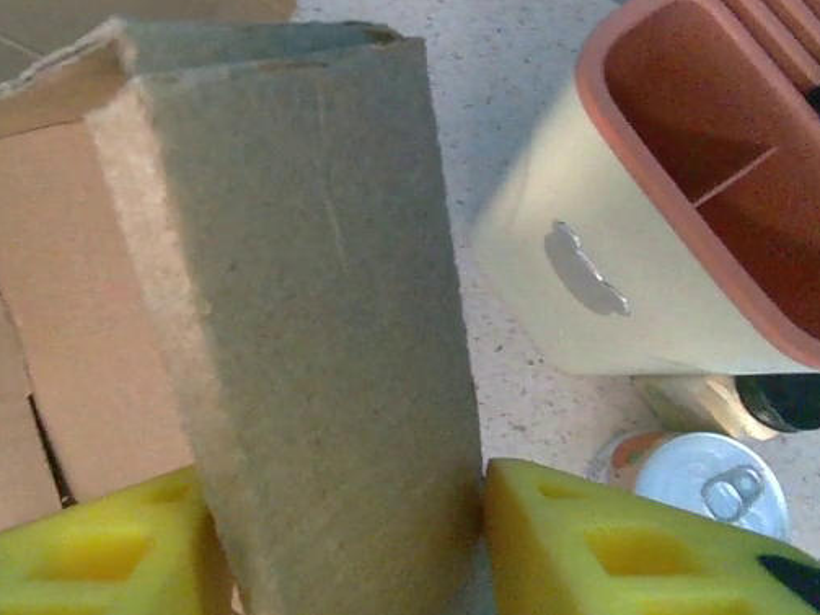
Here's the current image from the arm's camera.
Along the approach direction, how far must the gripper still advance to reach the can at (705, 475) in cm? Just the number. 16.2
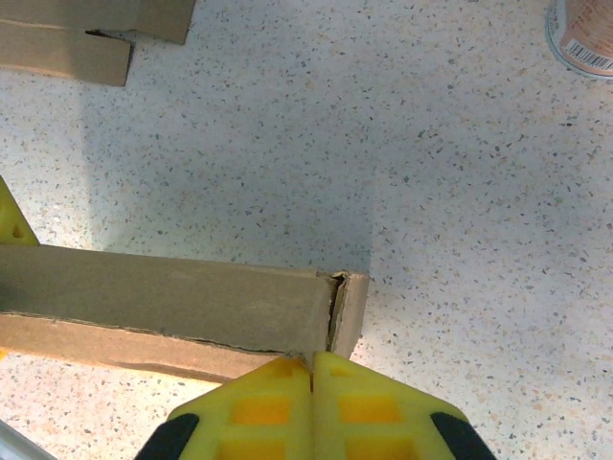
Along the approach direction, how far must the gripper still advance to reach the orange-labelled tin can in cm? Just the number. 16.6
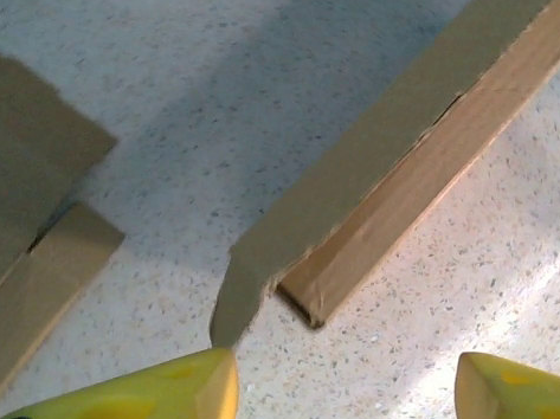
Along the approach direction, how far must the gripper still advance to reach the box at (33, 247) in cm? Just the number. 15.5
